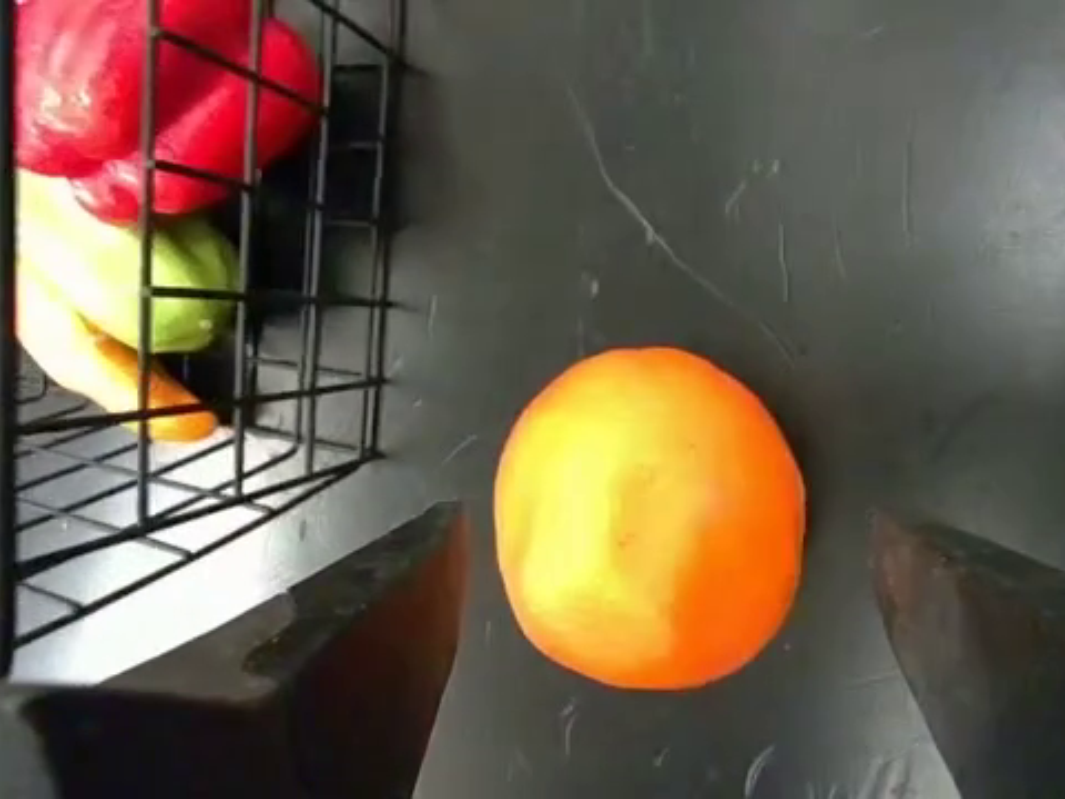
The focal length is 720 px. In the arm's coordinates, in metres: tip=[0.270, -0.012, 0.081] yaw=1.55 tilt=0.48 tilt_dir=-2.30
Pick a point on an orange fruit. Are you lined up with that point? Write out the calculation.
Orange fruit: pixel (651, 516)
Going straight down, the gripper lands at: (702, 510)
Offset right in the image ≈ -0.008 m
Offset up in the image ≈ 0.000 m
Image right, in the arm's axes = (cos(yaw), sin(yaw)) = (cos(1.55), sin(1.55)) = (0.021, 1.000)
Image up, in the arm's axes = (-sin(yaw), cos(yaw)) = (-1.000, 0.021)
Move = offset right * image right + offset up * image up = -0.008 * (0.021, 1.000) + 0.000 * (-1.000, 0.021) = (0.000, -0.008) m
Target = tip + move = (0.270, -0.012) + (0.000, -0.008) = (0.270, -0.020) m
Length of the move = sqrt(0.000^2 + (-0.008)^2) = 0.008 m
Lined up (within 0.02 m)? 0.008 < 0.02, so yes
